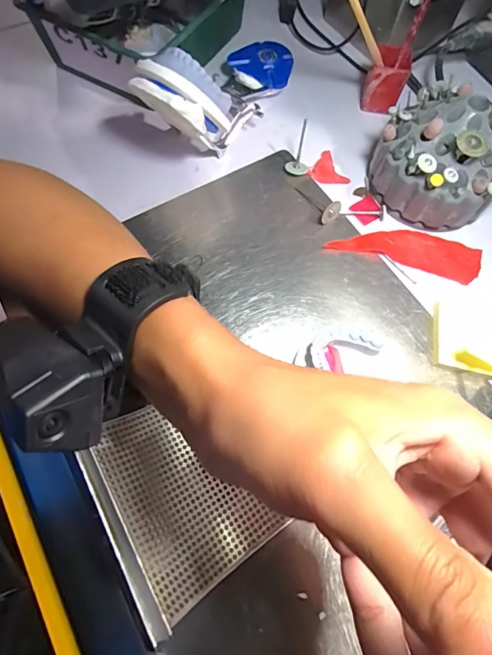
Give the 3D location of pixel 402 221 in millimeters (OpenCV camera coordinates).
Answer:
(132, -93, 334)

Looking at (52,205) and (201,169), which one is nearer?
(52,205)

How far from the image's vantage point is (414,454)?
140 mm

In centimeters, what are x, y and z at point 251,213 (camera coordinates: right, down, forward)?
(0.5, -10.0, 33.6)

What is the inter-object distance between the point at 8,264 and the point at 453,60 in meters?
0.473

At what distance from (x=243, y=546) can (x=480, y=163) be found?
0.975ft

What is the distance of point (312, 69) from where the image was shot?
385 mm

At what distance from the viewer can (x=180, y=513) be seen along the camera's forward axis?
23.4 cm

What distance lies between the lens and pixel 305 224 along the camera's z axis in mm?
333

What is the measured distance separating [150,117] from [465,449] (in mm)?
375

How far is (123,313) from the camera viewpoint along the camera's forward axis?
0.580 ft

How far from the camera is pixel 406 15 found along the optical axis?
35.0 cm

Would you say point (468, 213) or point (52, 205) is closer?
point (52, 205)

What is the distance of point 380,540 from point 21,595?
0.436 m

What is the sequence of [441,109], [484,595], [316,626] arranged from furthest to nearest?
[441,109] > [316,626] > [484,595]

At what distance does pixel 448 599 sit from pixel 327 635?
17.6 centimetres

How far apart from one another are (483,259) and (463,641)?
11.82 inches

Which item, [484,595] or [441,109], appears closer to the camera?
[484,595]

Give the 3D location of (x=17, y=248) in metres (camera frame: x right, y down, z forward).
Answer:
(-0.120, -0.044, 0.213)

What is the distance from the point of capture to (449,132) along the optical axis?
0.908 ft

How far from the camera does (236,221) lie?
0.333 metres

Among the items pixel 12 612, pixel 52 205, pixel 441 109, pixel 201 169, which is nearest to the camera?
pixel 52 205

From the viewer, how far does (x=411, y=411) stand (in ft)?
0.454
